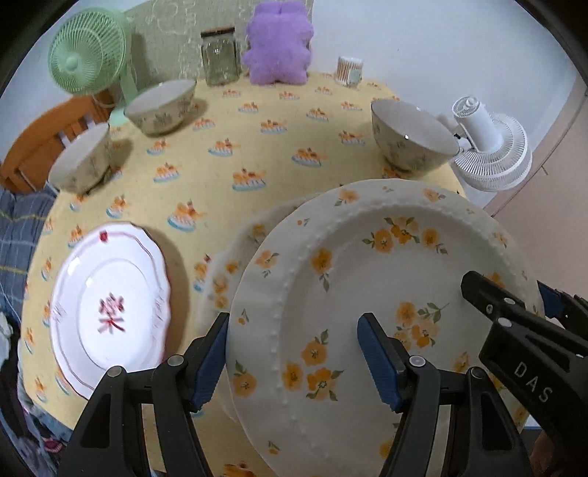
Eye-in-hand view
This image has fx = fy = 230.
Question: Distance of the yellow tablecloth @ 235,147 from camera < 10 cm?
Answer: No

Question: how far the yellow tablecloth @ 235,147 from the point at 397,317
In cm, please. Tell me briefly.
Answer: As the crow flies, the yellow tablecloth @ 235,147 to the point at 397,317 is 27.6 cm.

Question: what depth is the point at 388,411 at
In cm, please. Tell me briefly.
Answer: The z-distance from the camera to the point at 388,411 is 9.9 cm.

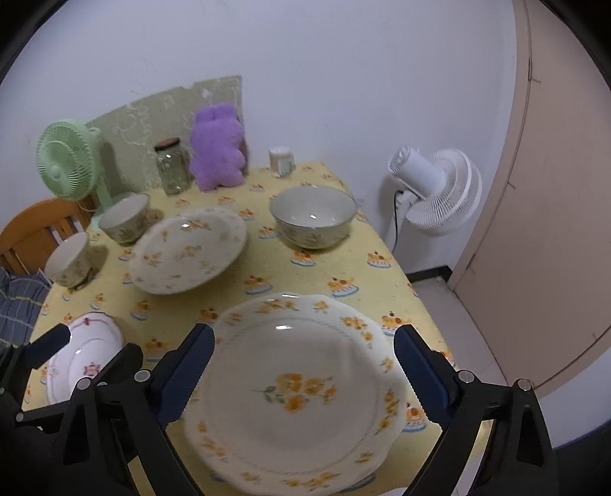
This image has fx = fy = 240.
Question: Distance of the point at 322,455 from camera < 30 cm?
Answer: Yes

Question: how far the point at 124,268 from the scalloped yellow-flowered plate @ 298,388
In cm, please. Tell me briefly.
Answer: As the crow flies, the point at 124,268 to the scalloped yellow-flowered plate @ 298,388 is 36.9 cm.

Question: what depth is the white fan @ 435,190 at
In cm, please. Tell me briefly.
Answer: The z-distance from the camera to the white fan @ 435,190 is 56.6 cm.

